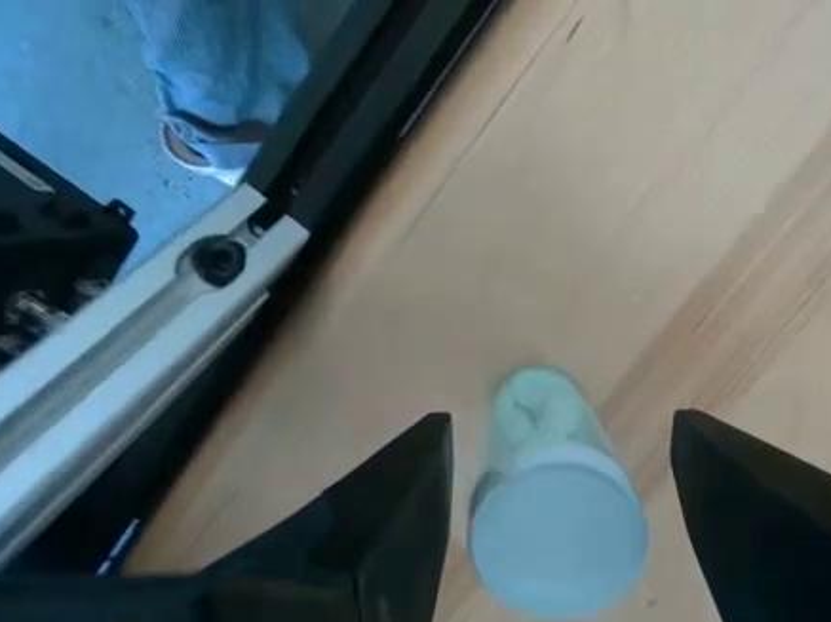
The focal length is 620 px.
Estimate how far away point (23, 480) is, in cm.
10.4
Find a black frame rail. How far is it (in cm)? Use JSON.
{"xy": [339, 174], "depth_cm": 14.2}
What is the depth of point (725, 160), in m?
0.14
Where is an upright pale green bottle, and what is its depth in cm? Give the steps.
Location: (552, 514)
Endpoints: (474, 492), (634, 492)
Apparent size = 634 - 474 = 160 px
Physical size ≈ 2.3 cm
Depth = focal length * physical size / apparent size = 620 * 2.3 / 160 = 8.9 cm
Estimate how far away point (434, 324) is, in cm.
15.2
